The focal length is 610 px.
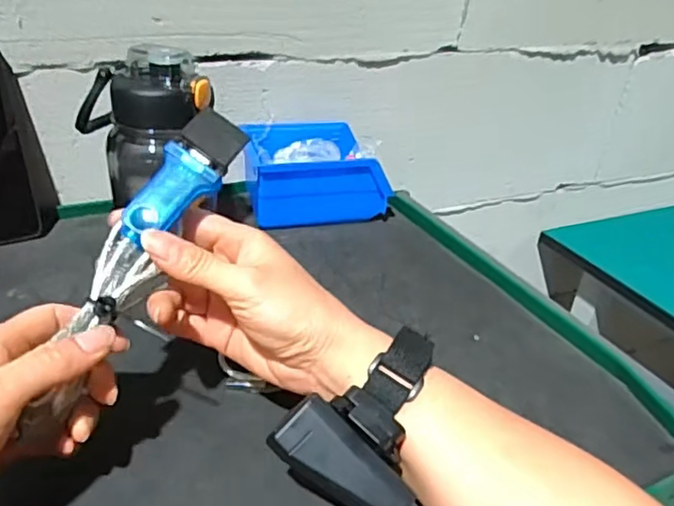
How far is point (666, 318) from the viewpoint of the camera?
2.581ft

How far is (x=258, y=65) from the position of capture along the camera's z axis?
0.619 meters

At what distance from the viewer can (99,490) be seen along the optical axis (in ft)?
1.066

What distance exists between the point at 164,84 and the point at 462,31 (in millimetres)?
383

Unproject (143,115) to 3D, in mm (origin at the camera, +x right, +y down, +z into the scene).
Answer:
(-146, -102, 463)

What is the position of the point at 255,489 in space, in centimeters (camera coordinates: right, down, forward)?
(-4.5, 13.0, 32.7)

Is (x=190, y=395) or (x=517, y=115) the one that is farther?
(x=517, y=115)

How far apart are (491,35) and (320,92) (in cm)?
22.5

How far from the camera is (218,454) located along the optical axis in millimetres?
348

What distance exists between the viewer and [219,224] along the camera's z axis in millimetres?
356

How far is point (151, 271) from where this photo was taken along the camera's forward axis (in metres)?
0.326

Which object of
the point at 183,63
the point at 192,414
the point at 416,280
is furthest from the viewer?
the point at 416,280

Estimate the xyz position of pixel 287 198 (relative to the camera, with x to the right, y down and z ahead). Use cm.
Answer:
(-4.8, -5.1, 58.9)

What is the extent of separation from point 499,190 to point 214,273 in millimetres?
629

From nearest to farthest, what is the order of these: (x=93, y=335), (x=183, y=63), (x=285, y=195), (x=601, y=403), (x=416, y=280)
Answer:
1. (x=93, y=335)
2. (x=601, y=403)
3. (x=183, y=63)
4. (x=416, y=280)
5. (x=285, y=195)

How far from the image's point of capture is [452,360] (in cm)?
45.0

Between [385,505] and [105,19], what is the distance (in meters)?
0.467

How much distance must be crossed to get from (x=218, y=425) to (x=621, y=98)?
2.585ft

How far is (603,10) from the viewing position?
80.2 cm

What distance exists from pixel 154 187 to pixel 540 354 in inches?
11.69

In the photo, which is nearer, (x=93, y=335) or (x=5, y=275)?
(x=93, y=335)

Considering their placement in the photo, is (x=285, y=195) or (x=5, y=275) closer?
(x=5, y=275)

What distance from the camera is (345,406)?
11.54 inches
